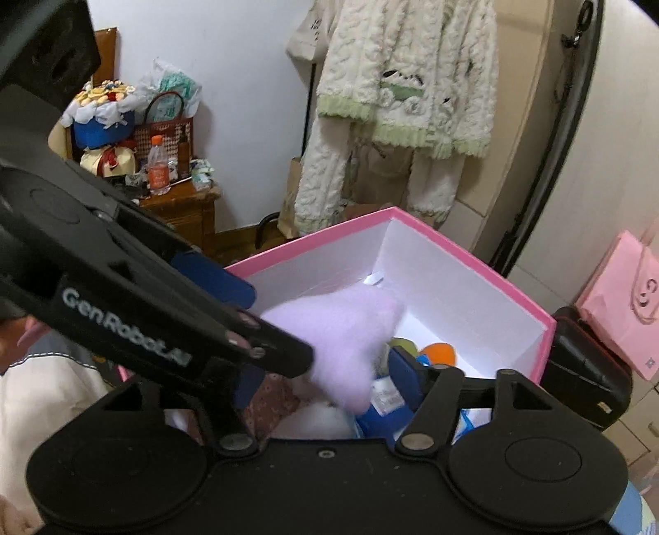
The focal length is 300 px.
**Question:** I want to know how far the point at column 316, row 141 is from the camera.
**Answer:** 719mm

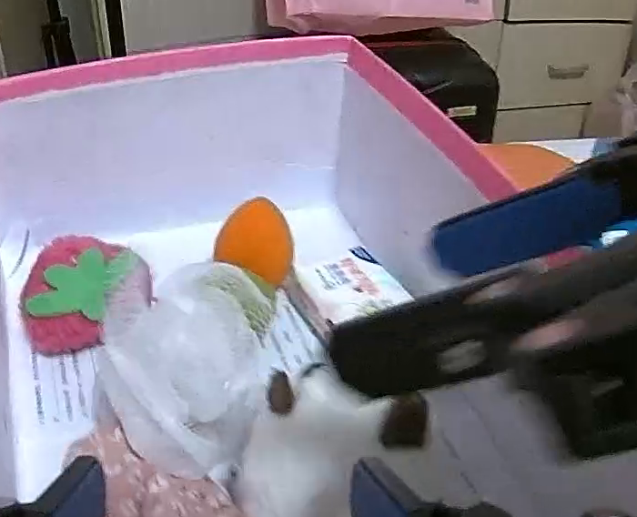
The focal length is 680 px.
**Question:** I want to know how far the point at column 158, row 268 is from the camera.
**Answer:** 357mm

